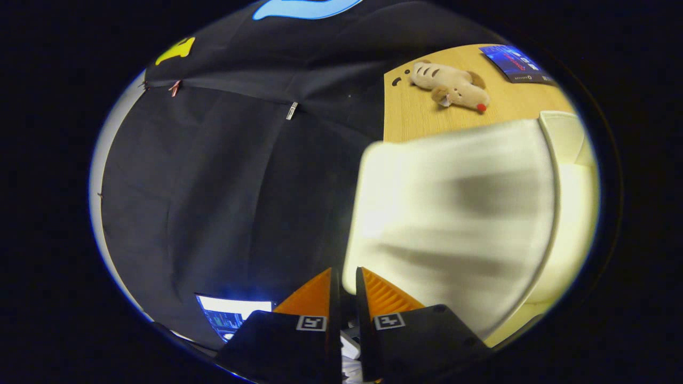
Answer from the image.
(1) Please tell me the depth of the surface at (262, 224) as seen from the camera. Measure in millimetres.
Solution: 638 millimetres.
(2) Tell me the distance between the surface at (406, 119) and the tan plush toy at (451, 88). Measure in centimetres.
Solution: 19.1 centimetres.
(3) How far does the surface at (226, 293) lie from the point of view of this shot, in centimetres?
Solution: 49.4 centimetres.
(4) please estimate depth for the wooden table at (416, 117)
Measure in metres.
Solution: 0.394 metres.
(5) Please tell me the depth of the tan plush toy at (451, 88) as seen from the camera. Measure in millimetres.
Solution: 243 millimetres.
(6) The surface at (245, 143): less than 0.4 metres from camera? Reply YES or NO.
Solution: NO.
